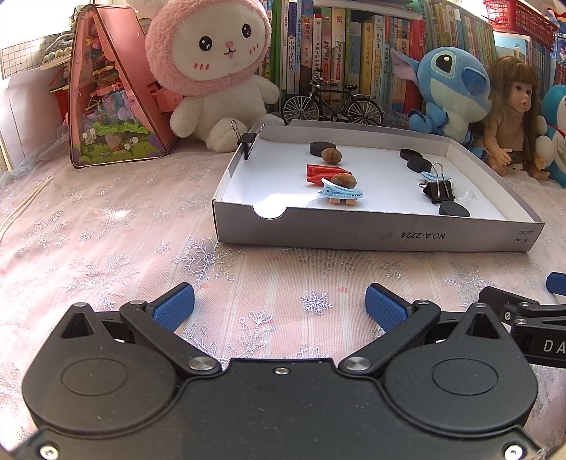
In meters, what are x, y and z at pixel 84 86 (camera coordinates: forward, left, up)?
(0.260, 0.280, 0.194)

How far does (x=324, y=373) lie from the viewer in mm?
56

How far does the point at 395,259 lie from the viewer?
177mm

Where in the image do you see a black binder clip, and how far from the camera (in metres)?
(438, 191), 0.235 metres

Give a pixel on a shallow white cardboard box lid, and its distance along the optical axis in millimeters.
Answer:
(374, 234), 172 millimeters

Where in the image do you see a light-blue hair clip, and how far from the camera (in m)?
(340, 193), 0.224 m

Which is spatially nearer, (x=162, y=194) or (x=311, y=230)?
(x=311, y=230)

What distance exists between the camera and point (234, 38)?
24.9 centimetres

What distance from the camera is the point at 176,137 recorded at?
35.9 cm

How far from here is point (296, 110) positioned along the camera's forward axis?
1.379 feet

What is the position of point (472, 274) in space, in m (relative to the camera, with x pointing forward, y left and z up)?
(0.162, -0.147, -0.040)

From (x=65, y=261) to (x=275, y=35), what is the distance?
45.0 centimetres

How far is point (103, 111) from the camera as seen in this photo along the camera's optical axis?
0.292 meters

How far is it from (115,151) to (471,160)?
506 millimetres

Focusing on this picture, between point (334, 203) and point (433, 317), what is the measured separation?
6.26 inches

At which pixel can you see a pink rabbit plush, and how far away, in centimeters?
(216, 63), 26.0 centimeters

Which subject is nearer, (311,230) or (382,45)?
(311,230)

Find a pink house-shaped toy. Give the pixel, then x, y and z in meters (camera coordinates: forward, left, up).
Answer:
[110,96], at (0.282, 0.240, 0.178)

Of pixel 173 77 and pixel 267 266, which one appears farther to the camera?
pixel 173 77

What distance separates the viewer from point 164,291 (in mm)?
152

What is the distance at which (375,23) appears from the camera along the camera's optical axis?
14.13 inches

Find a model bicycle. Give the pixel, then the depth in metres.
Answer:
[331,102], 0.433 metres

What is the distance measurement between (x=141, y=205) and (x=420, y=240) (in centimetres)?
24.5
